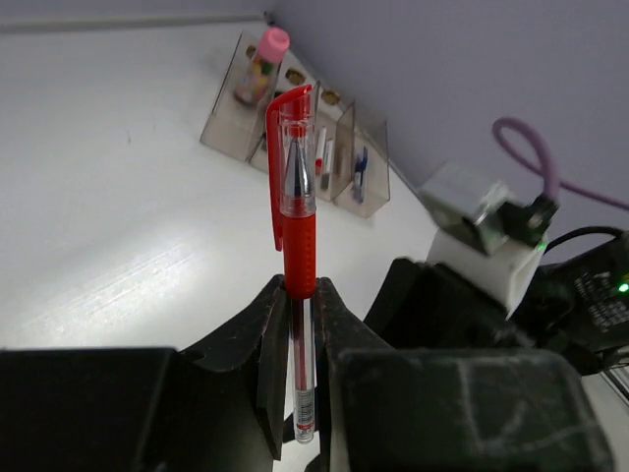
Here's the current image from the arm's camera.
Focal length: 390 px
the point at (x=45, y=328) distance from lens	36 centimetres.
estimated 3D distance, the point at (x=24, y=182) to the pen at (x=295, y=211)	43 centimetres.
measured depth of the point at (x=314, y=251)	12 centimetres.
depth at the pen at (x=295, y=211)	11 centimetres.
the point at (x=310, y=56) distance to camera	87 centimetres.
